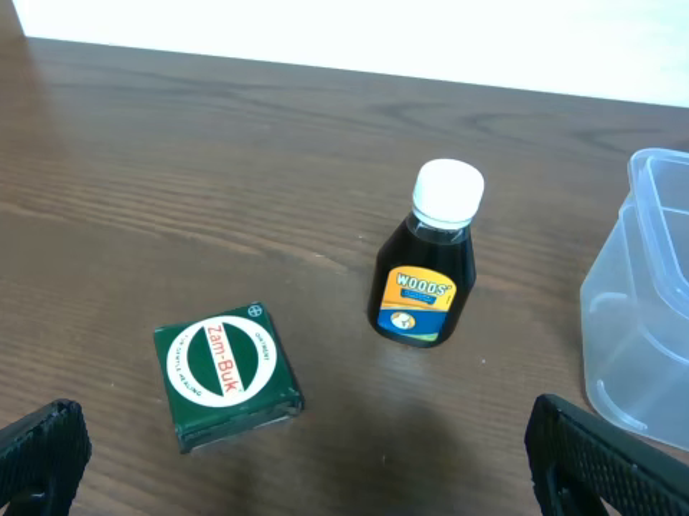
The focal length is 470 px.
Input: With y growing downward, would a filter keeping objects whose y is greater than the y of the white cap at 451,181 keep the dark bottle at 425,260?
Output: Yes
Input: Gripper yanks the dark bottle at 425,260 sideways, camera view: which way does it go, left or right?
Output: Left
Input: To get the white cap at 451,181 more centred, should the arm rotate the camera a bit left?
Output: No
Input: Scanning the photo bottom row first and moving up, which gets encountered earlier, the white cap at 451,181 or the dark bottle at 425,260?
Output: The dark bottle
